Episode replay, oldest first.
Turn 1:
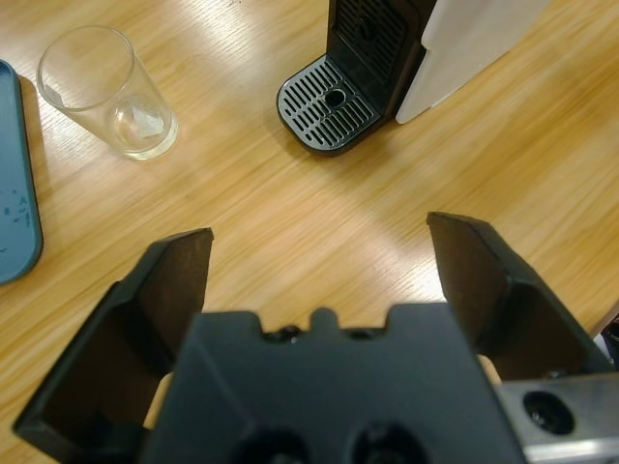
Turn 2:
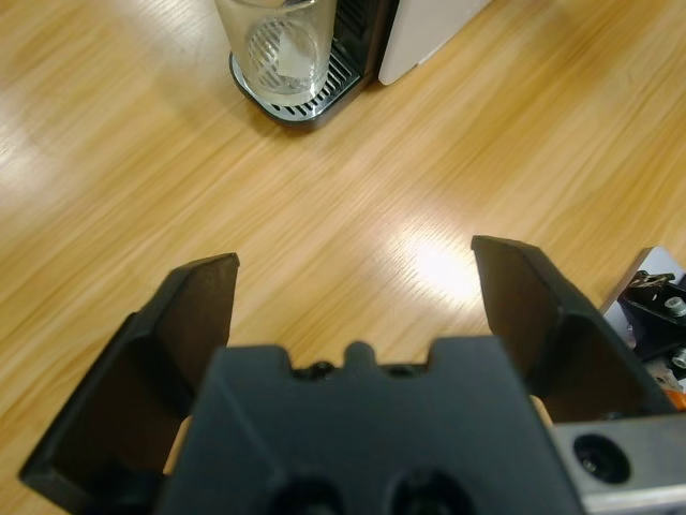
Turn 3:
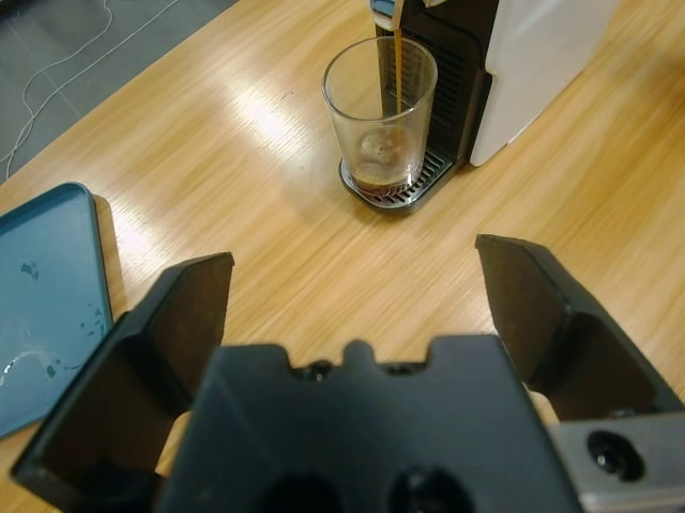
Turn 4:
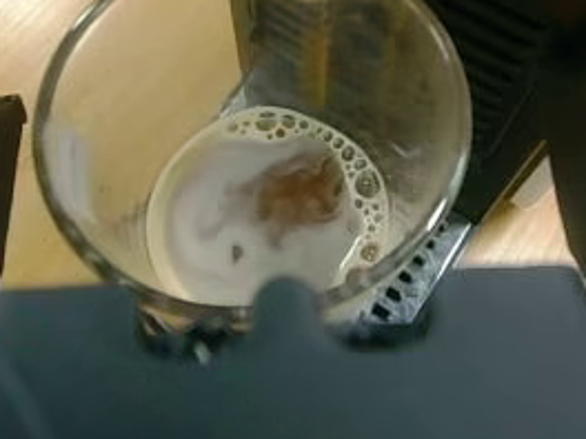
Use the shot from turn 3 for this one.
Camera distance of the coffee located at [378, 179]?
The depth is 24.4 centimeters.
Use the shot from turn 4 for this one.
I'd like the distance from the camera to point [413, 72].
11.7 centimeters, roughly.
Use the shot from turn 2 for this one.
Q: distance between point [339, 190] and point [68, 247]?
~20.3 centimeters
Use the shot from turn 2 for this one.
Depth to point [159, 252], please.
The camera is 23.5 centimeters from point [159, 252].
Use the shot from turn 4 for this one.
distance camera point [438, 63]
I'd estimate 11.0 centimeters.
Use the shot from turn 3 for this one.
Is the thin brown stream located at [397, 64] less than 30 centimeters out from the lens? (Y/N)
Y
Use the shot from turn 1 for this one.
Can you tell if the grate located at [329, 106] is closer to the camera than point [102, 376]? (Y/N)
N
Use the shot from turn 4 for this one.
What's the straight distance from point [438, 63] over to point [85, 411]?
The distance is about 8.2 centimeters.
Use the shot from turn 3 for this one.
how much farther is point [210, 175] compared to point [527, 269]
That's about 24.0 centimeters.
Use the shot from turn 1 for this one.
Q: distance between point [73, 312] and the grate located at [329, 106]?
I get 29.4 centimeters.
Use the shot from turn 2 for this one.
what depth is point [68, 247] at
About 22.7 centimeters.
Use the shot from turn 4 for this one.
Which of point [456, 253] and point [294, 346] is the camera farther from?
Point [456, 253] is more distant.
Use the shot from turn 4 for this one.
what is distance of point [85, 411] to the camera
Looks like 5.0 centimeters.
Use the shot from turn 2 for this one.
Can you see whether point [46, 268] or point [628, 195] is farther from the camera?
That's point [628, 195].
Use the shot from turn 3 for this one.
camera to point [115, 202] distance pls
Somewhere near 33.5 centimeters.
